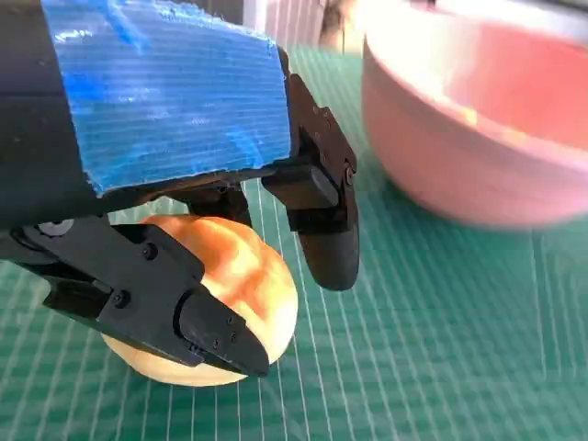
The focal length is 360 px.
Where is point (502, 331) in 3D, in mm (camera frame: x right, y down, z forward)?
(119, 62, 203)

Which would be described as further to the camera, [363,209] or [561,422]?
[363,209]

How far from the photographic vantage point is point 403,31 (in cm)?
26.5

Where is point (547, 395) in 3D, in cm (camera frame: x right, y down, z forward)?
(12.9, 8.7, 18.0)

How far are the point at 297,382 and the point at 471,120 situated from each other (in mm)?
145

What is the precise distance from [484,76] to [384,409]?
275 millimetres

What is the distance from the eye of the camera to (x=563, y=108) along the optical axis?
27.6 centimetres

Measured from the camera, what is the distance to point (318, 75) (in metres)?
0.389

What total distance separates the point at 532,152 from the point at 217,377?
161mm

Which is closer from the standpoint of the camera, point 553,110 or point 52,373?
point 52,373

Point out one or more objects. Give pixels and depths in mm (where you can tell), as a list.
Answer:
- bowl [478, 138]: 164 mm
- roll [241, 292]

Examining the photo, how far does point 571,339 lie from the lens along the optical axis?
0.676ft

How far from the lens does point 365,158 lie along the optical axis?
29.6cm

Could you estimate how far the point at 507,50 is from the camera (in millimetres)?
291

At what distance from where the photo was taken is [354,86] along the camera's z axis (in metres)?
0.385

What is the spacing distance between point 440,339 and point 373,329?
3.7 cm

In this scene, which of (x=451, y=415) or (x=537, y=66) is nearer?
(x=451, y=415)

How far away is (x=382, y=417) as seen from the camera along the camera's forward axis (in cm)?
16.2
